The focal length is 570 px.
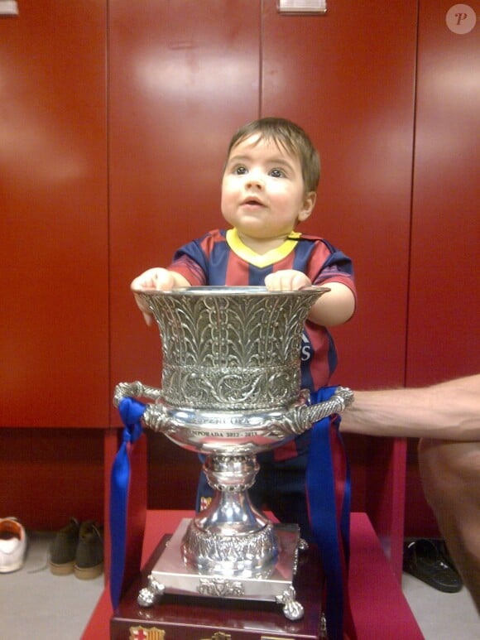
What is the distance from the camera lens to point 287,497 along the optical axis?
3.53ft

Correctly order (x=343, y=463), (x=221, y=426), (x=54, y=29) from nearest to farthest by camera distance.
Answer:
(x=221, y=426) → (x=343, y=463) → (x=54, y=29)

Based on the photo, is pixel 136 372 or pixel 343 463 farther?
pixel 136 372

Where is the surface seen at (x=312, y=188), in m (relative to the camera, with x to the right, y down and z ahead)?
(0.13, -0.23, 1.02)

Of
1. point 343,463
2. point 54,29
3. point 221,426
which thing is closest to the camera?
point 221,426

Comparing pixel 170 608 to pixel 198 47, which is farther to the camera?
pixel 198 47

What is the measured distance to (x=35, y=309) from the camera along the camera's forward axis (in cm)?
178

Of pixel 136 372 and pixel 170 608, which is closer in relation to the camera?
pixel 170 608

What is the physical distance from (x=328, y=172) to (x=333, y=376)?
2.07 feet

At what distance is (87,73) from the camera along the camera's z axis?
1.72 m

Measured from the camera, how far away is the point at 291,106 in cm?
173

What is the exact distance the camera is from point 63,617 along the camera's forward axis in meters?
1.61

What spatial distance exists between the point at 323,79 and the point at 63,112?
2.58ft

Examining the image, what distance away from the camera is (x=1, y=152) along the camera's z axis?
1740 mm

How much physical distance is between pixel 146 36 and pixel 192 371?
1.34 m

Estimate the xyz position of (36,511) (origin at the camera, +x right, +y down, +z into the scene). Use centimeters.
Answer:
(-76, 71, 214)

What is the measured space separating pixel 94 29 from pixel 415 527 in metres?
1.97

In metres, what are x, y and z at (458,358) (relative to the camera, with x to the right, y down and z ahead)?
(0.68, 0.12, 1.79)

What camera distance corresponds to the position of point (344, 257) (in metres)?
0.96

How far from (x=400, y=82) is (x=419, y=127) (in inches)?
5.6

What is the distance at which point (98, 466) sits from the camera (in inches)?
83.9

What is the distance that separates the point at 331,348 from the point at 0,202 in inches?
47.8

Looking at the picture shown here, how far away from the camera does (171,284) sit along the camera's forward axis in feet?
2.85
